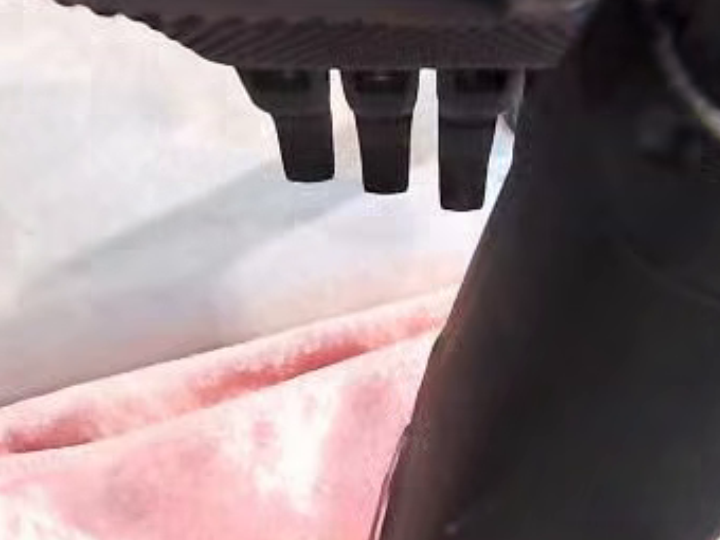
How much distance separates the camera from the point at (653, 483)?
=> Depth: 63 millimeters.
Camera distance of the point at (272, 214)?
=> Its depth is about 235 millimeters.
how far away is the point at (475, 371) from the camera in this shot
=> Estimated at 73 millimeters.
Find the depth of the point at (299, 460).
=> 194 millimeters or so.
